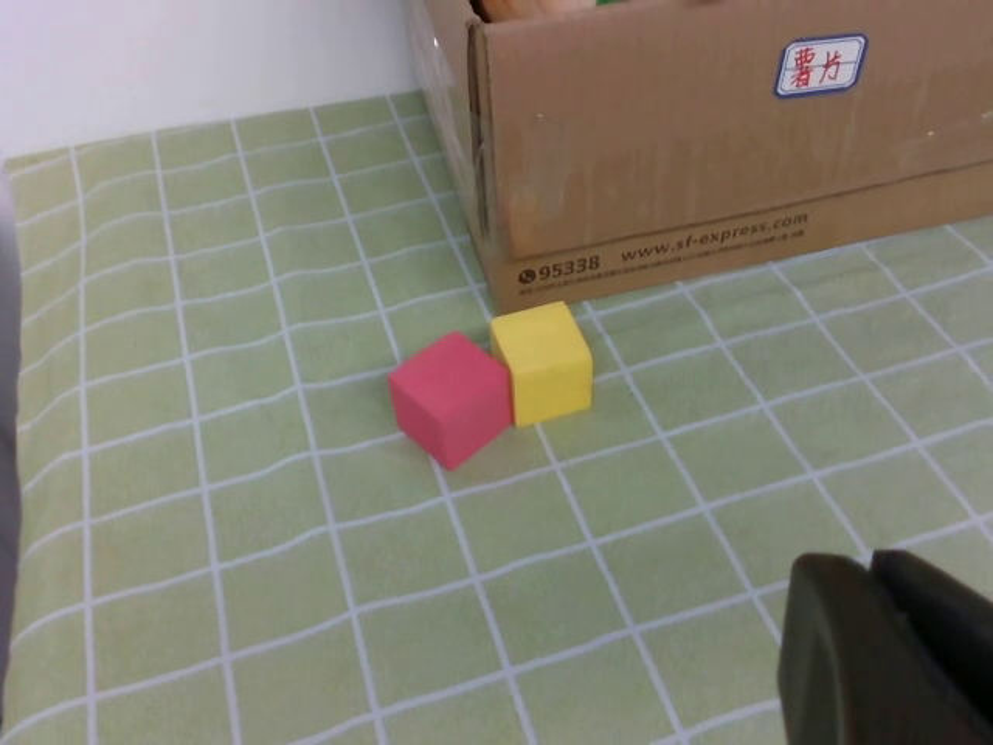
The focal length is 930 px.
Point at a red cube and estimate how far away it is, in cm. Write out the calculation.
Position in the image: (450, 391)
Opposite edges: (417, 353), (488, 441)
Apparent size = sqrt((488 - 417)^2 + (441 - 353)^2) = 113 px
True size: about 5.0 cm
Depth = focal length * true size / apparent size = 930 * 5.0 / 113 = 41.2 cm
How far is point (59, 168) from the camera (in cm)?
58.0
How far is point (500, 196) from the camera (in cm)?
40.2
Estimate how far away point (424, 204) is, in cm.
53.7
